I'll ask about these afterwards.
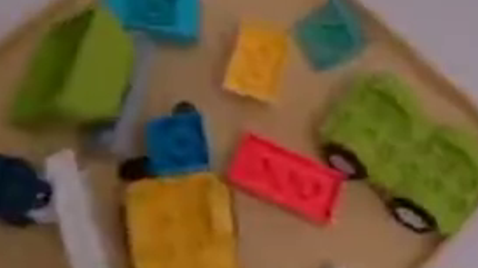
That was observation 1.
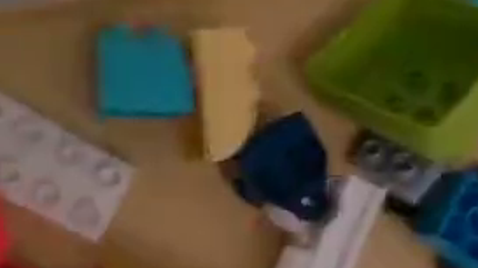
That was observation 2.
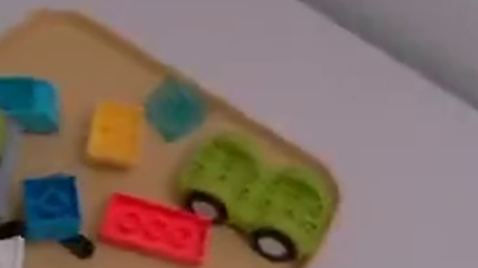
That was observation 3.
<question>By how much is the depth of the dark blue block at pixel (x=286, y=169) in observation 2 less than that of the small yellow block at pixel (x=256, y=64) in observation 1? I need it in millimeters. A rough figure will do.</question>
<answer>150 mm.</answer>
